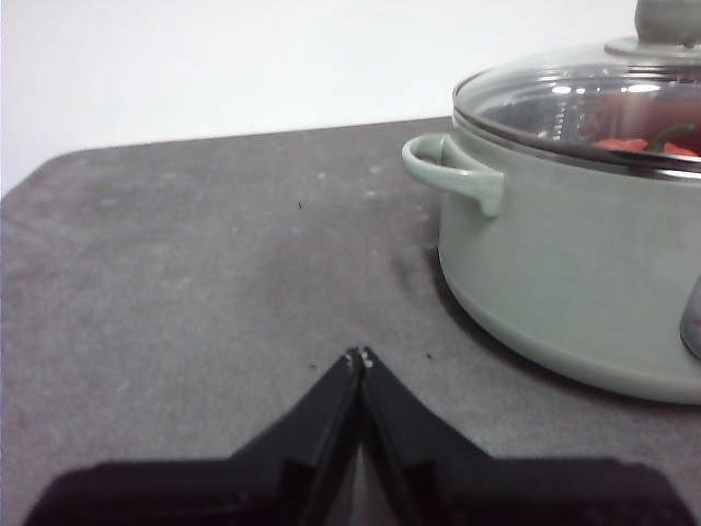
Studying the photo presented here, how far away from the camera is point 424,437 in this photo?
0.279 ft

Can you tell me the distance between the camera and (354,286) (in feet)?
1.244

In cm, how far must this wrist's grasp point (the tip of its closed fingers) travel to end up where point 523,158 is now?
14.7

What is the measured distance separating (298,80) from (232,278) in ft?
1.455

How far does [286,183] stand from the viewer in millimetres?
570

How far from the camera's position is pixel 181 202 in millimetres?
541

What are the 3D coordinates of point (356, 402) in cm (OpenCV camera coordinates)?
(0.0, 3.2, 11.3)

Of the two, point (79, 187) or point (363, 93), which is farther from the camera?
point (363, 93)

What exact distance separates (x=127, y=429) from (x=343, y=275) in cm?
18.5

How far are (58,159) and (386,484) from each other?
76.8cm

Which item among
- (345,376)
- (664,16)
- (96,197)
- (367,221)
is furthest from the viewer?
(96,197)

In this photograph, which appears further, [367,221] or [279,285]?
[367,221]

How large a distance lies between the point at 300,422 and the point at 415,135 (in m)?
0.654

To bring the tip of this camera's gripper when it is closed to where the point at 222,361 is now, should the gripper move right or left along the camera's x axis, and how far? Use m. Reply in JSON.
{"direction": "left", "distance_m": 0.086}

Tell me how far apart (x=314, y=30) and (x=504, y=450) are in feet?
2.105

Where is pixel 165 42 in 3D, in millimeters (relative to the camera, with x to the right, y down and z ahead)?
(-266, -306, 691)

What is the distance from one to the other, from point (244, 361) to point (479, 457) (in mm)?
254

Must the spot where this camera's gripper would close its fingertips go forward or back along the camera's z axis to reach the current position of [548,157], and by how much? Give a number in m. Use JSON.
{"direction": "forward", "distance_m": 0.090}

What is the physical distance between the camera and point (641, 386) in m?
0.243

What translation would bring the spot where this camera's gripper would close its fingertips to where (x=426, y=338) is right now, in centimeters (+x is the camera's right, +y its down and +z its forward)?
(4.4, 2.2, 19.1)

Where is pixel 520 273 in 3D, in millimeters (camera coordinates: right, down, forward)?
(83, 5, 255)

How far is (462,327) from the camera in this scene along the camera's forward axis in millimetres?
332

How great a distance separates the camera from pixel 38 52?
672 millimetres

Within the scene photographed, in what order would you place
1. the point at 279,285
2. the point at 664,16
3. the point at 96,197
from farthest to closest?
the point at 96,197 > the point at 279,285 > the point at 664,16

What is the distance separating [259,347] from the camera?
1.064ft

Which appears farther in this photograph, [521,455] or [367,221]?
[367,221]

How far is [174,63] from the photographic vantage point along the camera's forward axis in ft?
2.313
